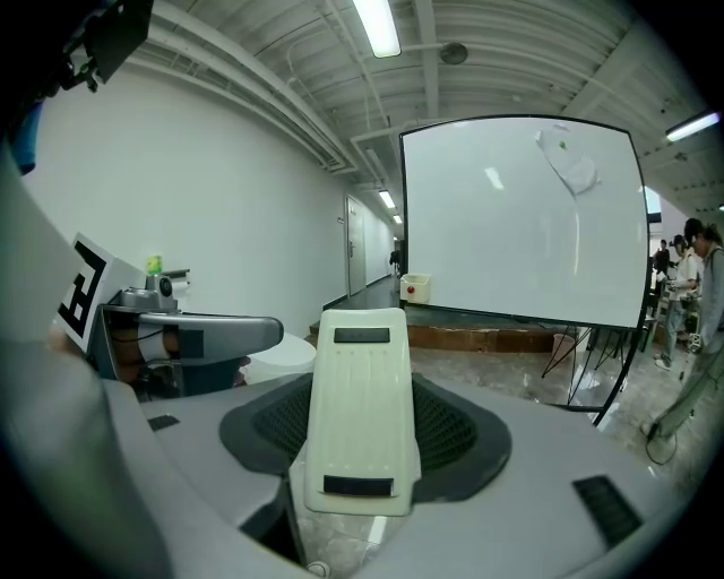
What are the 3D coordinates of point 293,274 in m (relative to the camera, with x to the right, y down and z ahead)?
(-0.826, -0.179, 1.960)

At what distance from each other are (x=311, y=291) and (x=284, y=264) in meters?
0.594

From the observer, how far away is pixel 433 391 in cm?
7.9

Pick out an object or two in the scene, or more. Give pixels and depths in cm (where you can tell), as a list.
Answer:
- whiteboard [519,221]
- cream eraser [416,287]: 70.9 cm

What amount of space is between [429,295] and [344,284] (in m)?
2.496

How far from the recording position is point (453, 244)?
27.01 inches

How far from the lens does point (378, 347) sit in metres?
0.101

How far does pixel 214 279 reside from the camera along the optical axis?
3.642 ft

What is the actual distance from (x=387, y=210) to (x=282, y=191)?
327.7 cm

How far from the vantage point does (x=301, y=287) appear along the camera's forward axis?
2099 millimetres

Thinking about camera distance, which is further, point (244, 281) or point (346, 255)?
point (346, 255)

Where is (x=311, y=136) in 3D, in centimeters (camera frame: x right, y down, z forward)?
(-58.5, -175.5, 153.8)

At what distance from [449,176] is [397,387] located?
85.7 cm

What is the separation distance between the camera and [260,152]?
4.298 ft

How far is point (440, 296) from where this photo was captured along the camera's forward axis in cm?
75.4

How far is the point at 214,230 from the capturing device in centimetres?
106.8

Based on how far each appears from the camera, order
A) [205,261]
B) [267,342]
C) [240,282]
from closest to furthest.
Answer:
[267,342] → [205,261] → [240,282]

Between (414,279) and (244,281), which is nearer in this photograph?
(414,279)
